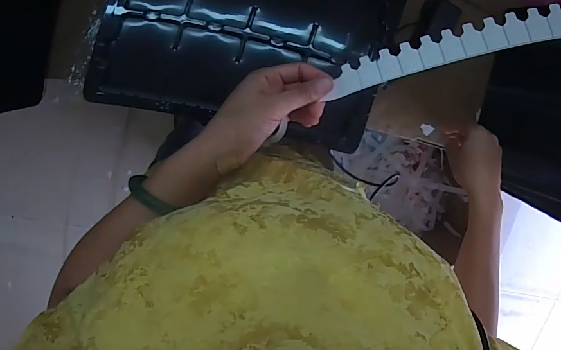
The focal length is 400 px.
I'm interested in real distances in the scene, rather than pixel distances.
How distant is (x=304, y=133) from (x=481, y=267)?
0.921ft

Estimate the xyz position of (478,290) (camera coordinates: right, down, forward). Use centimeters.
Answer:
(24.4, 13.6, 43.0)

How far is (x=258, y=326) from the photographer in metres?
0.227

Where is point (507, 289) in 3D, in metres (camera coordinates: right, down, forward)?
(1.154, 0.540, 1.717)

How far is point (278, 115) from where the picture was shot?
36.5cm

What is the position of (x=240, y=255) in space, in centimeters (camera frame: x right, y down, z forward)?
(-2.7, 5.3, 26.0)

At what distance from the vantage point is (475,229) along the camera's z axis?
445mm

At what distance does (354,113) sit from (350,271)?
30.2 centimetres

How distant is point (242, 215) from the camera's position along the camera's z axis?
0.938 feet

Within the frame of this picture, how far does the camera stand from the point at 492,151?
0.459 m

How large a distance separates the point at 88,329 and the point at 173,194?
0.566 ft

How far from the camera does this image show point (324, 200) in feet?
1.101

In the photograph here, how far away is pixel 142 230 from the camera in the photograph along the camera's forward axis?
10.58 inches

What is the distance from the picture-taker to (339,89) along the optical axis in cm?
37.1

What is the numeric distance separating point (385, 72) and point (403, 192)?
0.943 metres

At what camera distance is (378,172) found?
48.35 inches
